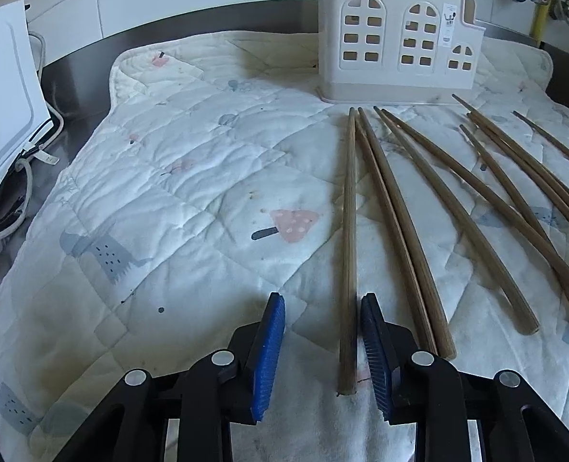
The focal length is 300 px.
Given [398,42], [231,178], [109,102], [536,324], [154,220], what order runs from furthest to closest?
[109,102], [398,42], [231,178], [154,220], [536,324]

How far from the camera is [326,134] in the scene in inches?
9.26

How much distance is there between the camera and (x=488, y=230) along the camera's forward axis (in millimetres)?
147

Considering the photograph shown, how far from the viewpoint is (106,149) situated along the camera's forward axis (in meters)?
0.265

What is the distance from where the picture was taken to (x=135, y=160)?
0.775 feet

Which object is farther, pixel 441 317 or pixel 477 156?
pixel 477 156

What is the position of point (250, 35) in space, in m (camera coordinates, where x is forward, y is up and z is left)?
(0.341, 0.266, 0.055)

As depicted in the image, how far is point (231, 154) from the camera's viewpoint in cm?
22.3

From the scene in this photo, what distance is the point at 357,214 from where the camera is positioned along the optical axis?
16.6 centimetres

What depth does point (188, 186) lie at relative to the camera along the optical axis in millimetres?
197

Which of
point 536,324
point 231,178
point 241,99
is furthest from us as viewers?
point 241,99

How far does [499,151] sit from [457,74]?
4.78 inches

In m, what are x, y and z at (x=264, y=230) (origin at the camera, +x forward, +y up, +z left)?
(0.161, 0.001, 0.011)

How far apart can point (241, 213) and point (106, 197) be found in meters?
0.119

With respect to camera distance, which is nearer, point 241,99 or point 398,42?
point 398,42

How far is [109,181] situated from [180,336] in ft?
0.541

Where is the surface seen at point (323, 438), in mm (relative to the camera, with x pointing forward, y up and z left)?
(86, -74, -11)

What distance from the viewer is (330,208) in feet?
0.557

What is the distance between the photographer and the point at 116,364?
110mm

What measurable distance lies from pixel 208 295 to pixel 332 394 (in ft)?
0.234

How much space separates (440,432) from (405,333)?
4.1 cm

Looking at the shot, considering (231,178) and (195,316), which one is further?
(231,178)

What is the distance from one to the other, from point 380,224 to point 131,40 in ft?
1.475
